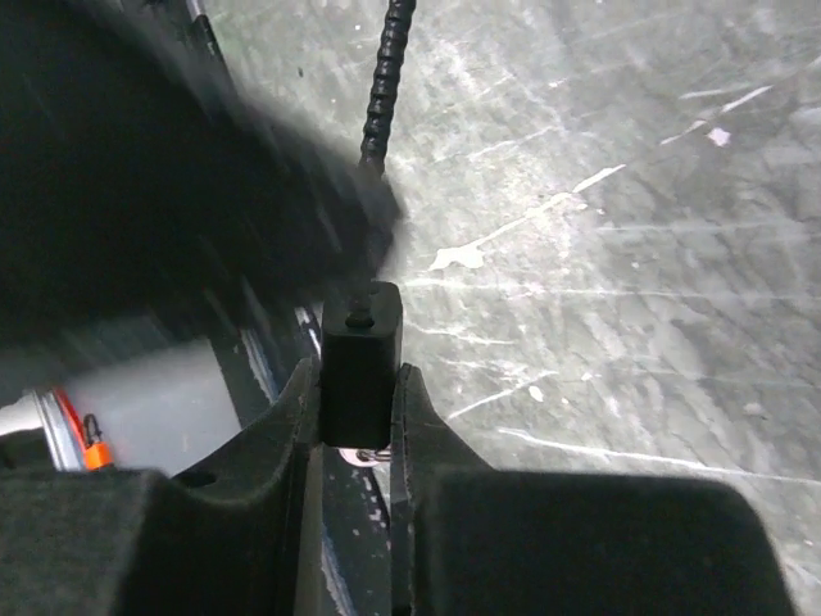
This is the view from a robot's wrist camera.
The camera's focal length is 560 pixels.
**So how long's the small black block at pixel column 359, row 340, in centimeters? Round it. Tell me briefly.**
Approximately 4 cm.

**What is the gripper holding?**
A black block-shaped piece with a ribbed cable

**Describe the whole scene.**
Two dark gripper fingers hold a black block-shaped piece with a ribbed black cable running up from it, above a worn grey surface with white scratches. A large blurry dark shape covers the upper left. At the lower left there is a pale grey area with some orange and white parts beside it.

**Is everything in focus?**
No, the large dark shape at the upper left is badly blurred, while other parts of the view are clearer.

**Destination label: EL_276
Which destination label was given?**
EL_276

